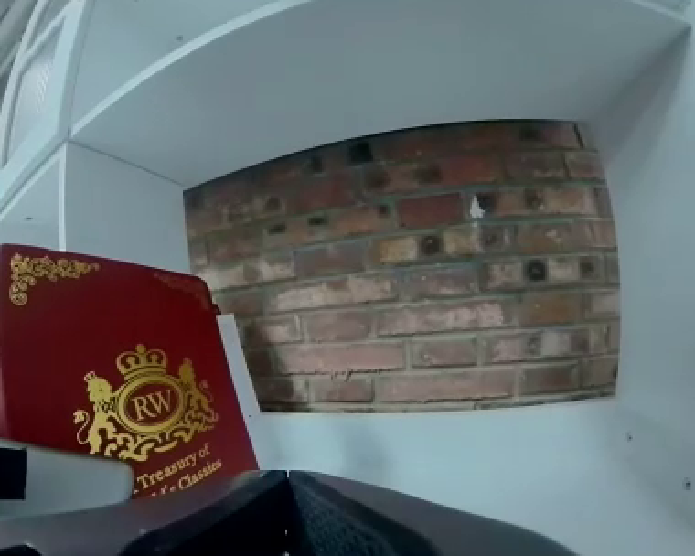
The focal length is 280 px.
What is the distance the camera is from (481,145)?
46.5cm

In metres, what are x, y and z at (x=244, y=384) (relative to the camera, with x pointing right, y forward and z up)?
(-0.161, 0.392, -0.167)

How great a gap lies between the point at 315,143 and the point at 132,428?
1.440ft

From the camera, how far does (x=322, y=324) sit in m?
0.486

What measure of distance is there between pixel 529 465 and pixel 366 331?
1.085 ft

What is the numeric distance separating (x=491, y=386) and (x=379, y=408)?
0.198m

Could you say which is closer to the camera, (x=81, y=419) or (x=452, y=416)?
(x=81, y=419)

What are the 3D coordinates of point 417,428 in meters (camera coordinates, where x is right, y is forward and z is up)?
(0.117, 0.387, -0.224)

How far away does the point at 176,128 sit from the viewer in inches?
11.89

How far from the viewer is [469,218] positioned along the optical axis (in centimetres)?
46.3

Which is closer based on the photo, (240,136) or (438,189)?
(240,136)

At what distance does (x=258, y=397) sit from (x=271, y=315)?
0.171 m

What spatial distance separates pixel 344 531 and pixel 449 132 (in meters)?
0.554

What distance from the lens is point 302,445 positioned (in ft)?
1.297

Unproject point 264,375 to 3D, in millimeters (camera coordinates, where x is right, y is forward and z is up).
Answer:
(-159, 494, -188)

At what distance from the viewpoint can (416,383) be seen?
0.458m

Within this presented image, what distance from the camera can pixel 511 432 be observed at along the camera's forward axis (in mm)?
356

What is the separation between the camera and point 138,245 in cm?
32.9

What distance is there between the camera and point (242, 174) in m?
0.522

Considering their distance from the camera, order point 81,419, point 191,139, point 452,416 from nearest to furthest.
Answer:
point 81,419 → point 191,139 → point 452,416

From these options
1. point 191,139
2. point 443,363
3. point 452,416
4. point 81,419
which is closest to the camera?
point 81,419

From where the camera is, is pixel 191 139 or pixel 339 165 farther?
pixel 339 165

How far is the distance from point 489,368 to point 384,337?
187 mm
